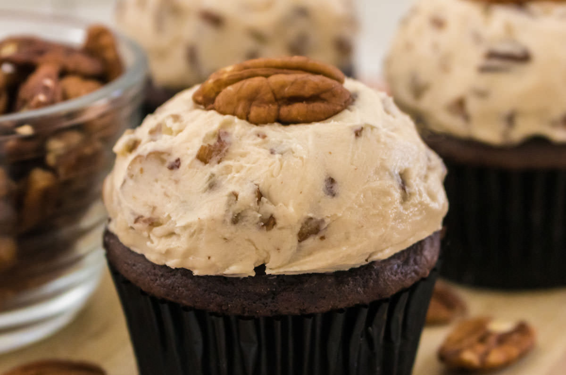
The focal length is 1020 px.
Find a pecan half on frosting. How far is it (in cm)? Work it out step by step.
Position in the image: (276, 91)
Endpoints: (195, 92), (348, 91)
Span in pixels = √((348 - 195)² + (92 - 91)²) = 153 px
True span ≈ 3.1 cm
Distance from the camera = focal length × true span / span in pixels = 1020 × 3.1 / 153 = 20.7 cm
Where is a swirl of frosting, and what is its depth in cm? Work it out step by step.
Position in the image: (274, 189)
Endpoints: (104, 195), (441, 183)
Span in pixels = √((441 - 104)² + (195 - 183)²) = 337 px
True span ≈ 6.5 cm
Distance from the camera = focal length × true span / span in pixels = 1020 × 6.5 / 337 = 19.7 cm
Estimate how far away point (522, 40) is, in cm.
25.4
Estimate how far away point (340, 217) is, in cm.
19.4
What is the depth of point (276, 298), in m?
0.197
